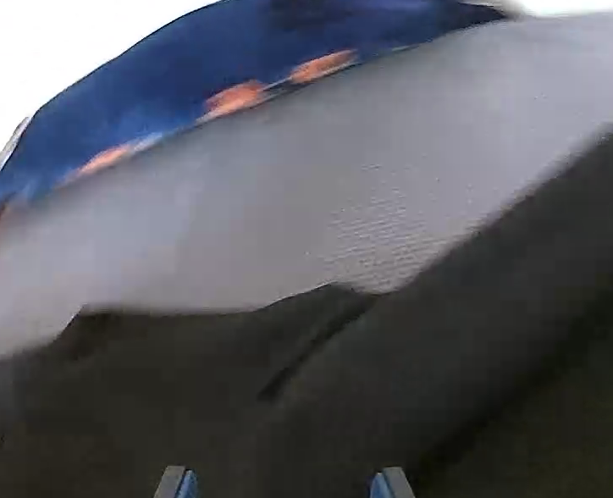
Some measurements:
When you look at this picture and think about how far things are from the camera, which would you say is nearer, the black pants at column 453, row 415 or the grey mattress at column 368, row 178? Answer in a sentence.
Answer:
Comparing the black pants at column 453, row 415 with the grey mattress at column 368, row 178, the nearer to the camera is the black pants.
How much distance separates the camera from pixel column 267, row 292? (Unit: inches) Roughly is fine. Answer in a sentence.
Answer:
Pixel column 267, row 292 sits 16in from the camera.
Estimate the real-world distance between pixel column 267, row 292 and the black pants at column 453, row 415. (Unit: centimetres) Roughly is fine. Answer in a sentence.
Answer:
Measured in 3D, the distance from pixel column 267, row 292 to the black pants at column 453, row 415 is 20cm.
